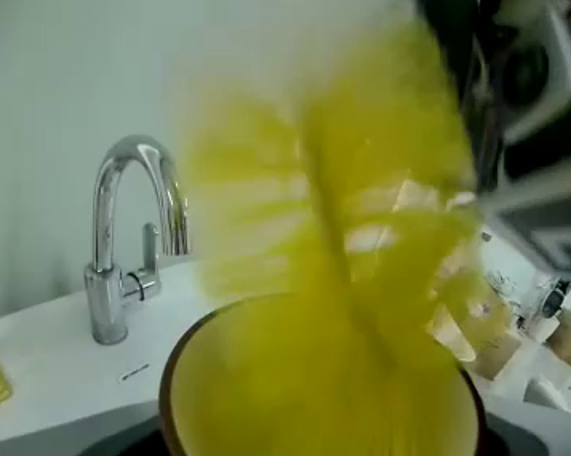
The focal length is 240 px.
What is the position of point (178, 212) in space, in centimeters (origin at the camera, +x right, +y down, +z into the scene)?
(-8.0, -1.4, 17.8)

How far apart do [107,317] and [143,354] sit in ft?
0.222

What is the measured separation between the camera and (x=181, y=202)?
0.595 ft

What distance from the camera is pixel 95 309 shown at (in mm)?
250

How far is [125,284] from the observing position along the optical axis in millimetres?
286

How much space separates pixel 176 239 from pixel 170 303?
0.257 meters

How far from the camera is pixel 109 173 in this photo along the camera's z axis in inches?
8.27

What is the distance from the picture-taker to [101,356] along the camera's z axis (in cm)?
24.4

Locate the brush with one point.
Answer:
(330, 242)

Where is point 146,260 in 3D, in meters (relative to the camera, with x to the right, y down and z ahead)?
(-0.199, 0.039, 0.322)

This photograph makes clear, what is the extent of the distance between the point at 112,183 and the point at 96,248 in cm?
8.0

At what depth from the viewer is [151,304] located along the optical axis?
35.7 cm

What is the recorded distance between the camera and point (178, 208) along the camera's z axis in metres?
0.178

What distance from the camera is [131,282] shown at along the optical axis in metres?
0.292
